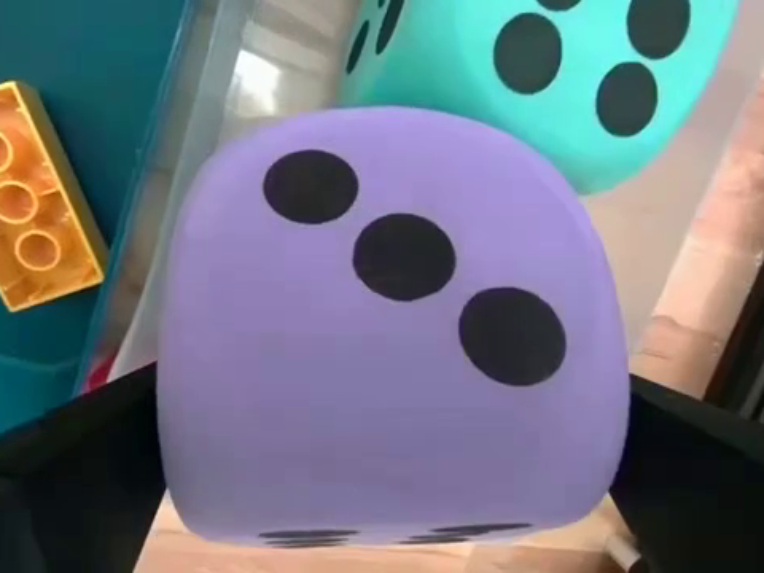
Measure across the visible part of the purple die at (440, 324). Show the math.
Real span ≈ 7.0 cm
Edge pixels: (161, 331), (621, 320)
Span in pixels = √((621 − 161)² + (331 − 320)²) = 460 px
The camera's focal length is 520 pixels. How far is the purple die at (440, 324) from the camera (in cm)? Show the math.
Distance from the camera = focal length × real span / span in pixels = 520 × 7.0 / 460 = 7.9 cm
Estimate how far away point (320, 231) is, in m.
0.08
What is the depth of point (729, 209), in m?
0.24
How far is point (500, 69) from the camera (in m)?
0.12
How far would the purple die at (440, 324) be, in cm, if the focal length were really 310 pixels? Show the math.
Distance from the camera = focal length × real span / span in pixels = 310 × 7.0 / 460 = 4.7 cm
